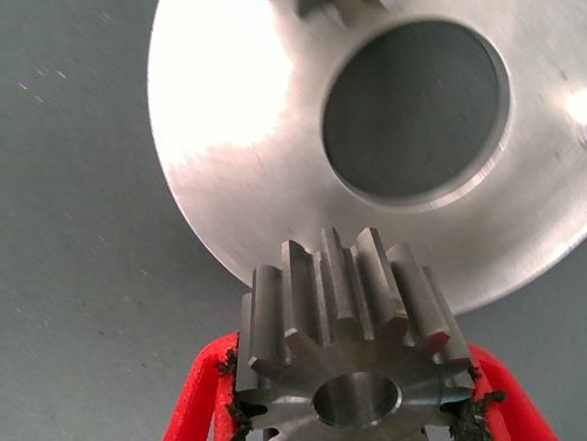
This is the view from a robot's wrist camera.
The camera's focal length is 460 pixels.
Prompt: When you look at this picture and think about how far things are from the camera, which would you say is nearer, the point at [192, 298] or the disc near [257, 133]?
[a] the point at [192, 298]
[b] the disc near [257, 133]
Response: b

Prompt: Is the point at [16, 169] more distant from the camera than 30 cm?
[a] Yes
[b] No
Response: b

